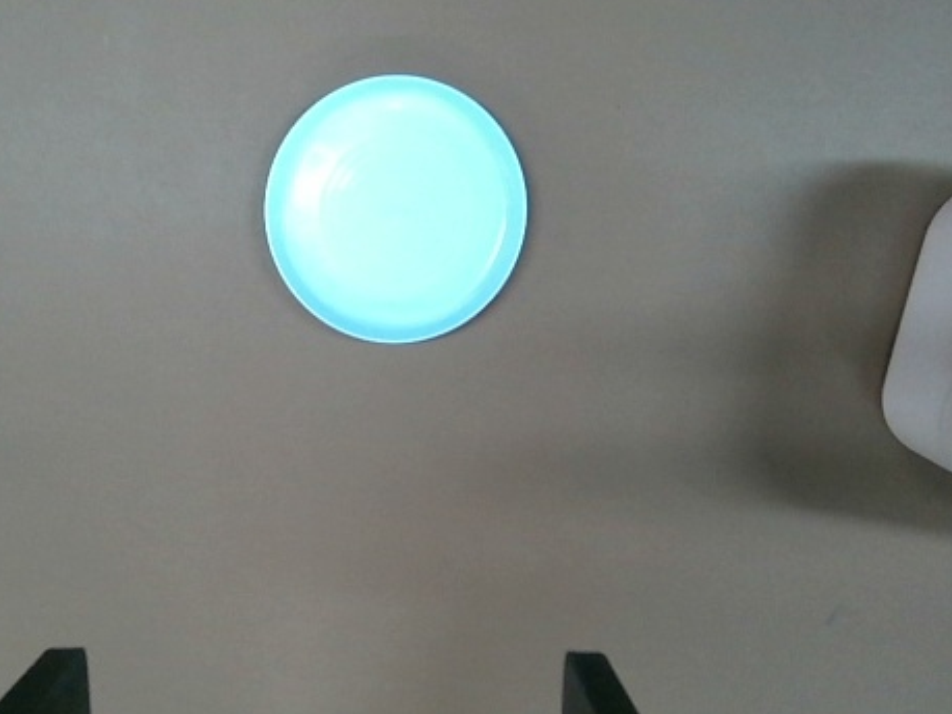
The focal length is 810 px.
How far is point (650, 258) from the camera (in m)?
0.576
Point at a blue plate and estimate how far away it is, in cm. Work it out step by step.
Location: (395, 208)
Endpoints: (396, 75), (396, 341)
Span in pixels = 341 - 75 = 266 px
Physical span: about 18.4 cm
Distance = focal length * physical span / span in pixels = 810 * 18.4 / 266 = 56.0 cm
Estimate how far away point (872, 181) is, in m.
0.555
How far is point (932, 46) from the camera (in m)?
0.537
